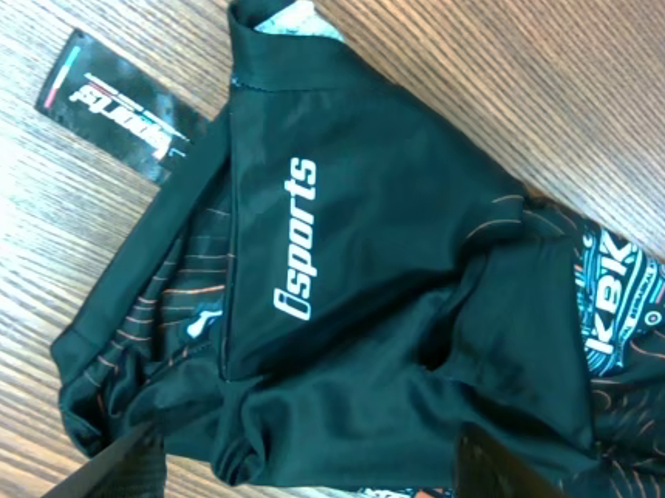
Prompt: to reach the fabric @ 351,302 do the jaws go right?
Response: yes

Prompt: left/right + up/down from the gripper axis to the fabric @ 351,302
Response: Right: 16mm and down: 26mm.

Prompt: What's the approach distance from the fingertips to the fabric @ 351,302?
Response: Approximately 101mm.

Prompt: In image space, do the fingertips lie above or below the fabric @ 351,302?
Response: Below.

